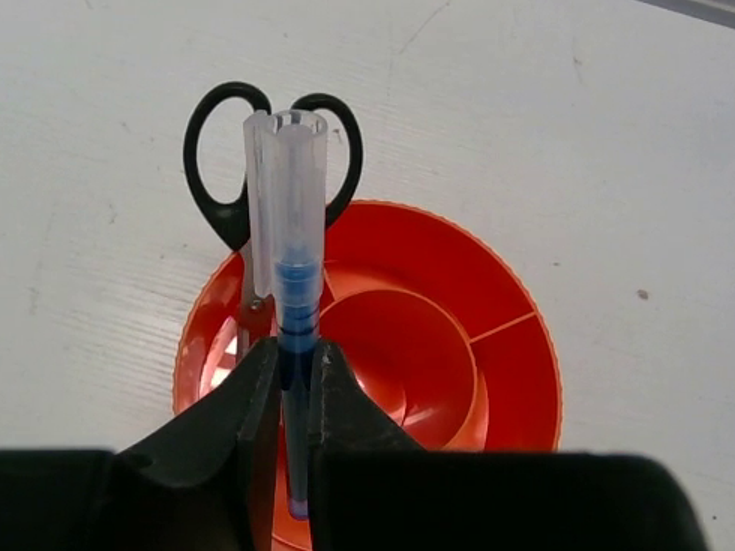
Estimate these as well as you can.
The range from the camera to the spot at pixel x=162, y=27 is 35.9 cm.
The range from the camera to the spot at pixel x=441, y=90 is 38.1 cm.
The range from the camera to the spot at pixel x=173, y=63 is 35.2 cm.
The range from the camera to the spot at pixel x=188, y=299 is 31.1 cm.
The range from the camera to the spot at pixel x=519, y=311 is 24.4 cm.
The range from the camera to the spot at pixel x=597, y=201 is 37.7 cm.
